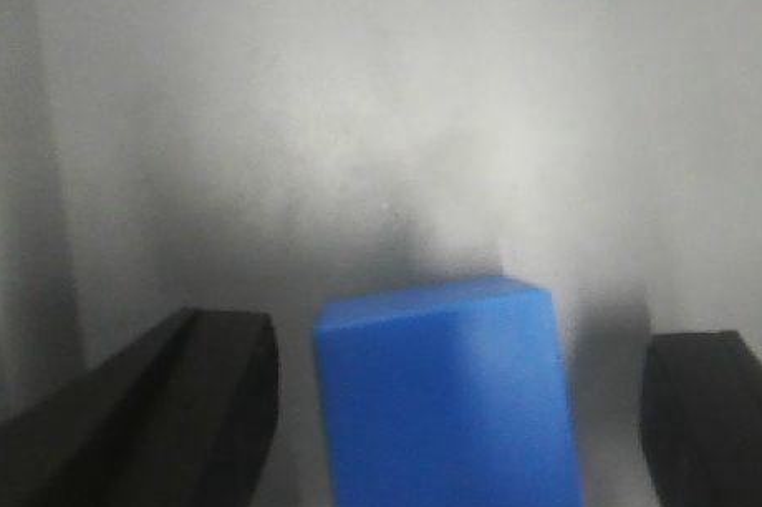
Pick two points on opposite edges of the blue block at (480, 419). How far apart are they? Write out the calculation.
Physical size ≈ 3.5 cm
Opposite edges: (326, 441), (570, 407)
Apparent size = sqrt((570 - 326)^2 + (441 - 407)^2) = 246 px
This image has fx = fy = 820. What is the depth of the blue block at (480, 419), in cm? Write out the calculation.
Depth = focal length * physical size / apparent size = 820 * 3.5 / 246 = 11.7 cm
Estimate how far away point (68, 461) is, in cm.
7.3
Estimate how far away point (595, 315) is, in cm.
14.7
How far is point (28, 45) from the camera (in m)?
0.141
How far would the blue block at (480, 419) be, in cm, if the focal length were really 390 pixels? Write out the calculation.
Depth = focal length * physical size / apparent size = 390 * 3.5 / 246 = 5.5 cm
